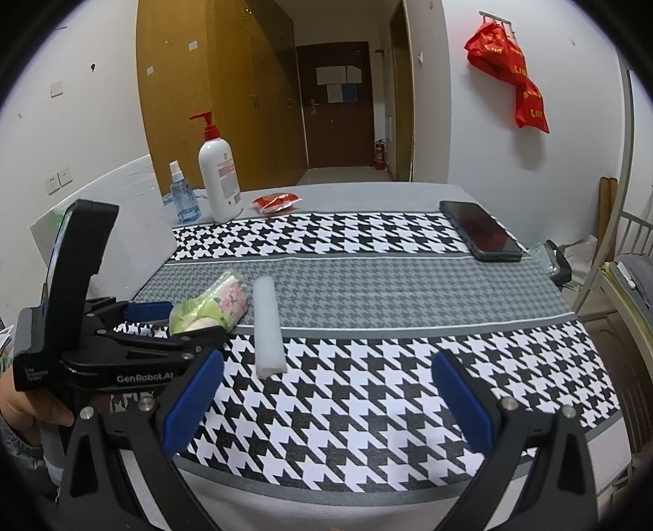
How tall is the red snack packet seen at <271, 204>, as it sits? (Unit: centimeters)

2.8 centimeters

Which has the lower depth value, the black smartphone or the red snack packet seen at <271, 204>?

the black smartphone

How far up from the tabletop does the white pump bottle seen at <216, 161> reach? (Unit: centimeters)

15.3 centimeters

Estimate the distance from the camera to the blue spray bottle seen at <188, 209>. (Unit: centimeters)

43.1 centimeters

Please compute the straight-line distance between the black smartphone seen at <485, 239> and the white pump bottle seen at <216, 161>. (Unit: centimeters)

41.3 centimeters

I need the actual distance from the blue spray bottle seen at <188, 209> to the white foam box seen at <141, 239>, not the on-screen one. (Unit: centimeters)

18.5 centimeters

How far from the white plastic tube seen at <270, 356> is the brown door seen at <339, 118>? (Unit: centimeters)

386.6 centimeters

